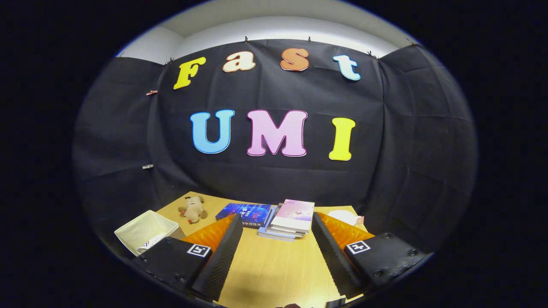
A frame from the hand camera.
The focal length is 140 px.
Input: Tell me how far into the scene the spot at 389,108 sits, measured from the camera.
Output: Roughly 25.4 inches
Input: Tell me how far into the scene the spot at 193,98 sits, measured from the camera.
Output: Roughly 31.9 inches
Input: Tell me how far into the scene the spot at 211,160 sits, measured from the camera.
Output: Roughly 35.2 inches
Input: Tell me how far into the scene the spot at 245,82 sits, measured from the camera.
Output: Roughly 29.6 inches
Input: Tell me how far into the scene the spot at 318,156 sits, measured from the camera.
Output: Roughly 31.7 inches
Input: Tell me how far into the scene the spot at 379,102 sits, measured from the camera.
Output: Roughly 26.7 inches
